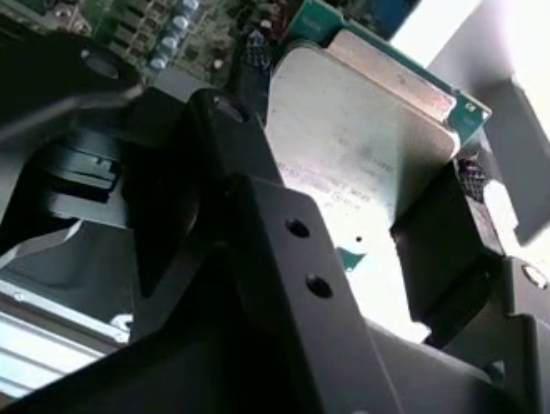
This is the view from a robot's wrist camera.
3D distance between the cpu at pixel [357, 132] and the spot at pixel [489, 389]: 7.0 centimeters
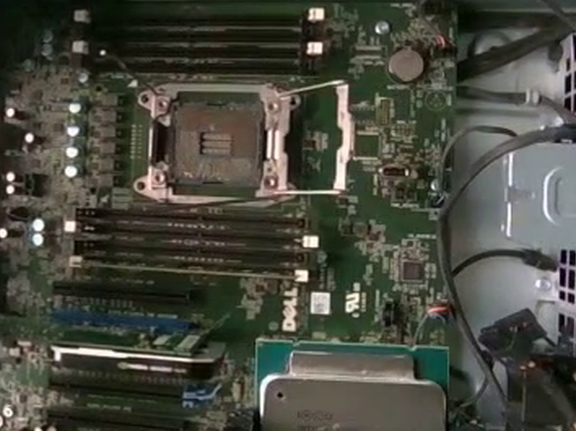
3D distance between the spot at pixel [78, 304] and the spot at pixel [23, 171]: 9.4 centimeters
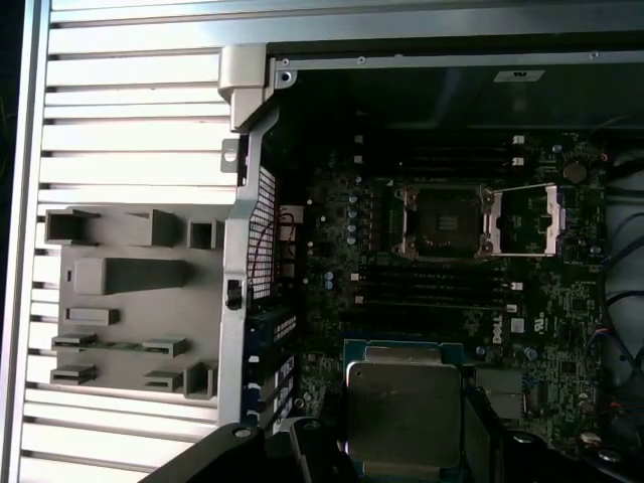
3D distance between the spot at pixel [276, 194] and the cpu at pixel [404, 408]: 26.2 centimeters
